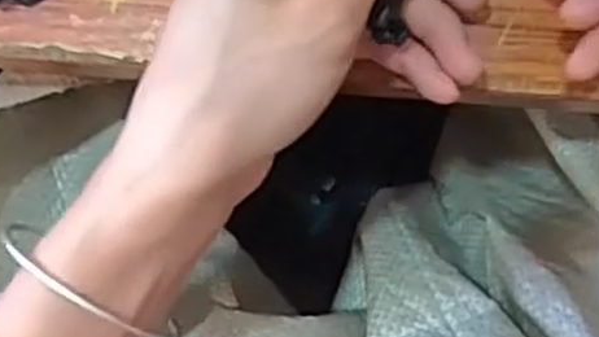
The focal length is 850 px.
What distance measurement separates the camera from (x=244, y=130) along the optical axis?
222 mm

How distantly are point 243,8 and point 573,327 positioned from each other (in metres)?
0.224

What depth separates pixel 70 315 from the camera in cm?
24.4

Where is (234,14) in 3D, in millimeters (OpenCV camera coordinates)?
(-17, -40, 222)

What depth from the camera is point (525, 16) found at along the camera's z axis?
28.8 cm

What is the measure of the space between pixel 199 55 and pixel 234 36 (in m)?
0.010

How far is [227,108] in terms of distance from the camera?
0.219 meters

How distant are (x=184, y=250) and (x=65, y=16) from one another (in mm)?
100

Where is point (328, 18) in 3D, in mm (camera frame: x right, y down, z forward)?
(8, -39, 219)

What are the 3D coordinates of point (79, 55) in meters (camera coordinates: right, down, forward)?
(-0.073, -0.038, 0.294)

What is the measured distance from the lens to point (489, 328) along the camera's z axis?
37.2 cm

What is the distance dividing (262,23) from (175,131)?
35 mm

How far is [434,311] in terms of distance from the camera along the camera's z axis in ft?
1.299

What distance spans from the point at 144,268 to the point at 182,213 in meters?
0.022

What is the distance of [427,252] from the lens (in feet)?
1.396

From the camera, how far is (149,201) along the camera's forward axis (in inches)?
8.96

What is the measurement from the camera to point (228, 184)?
0.235 meters
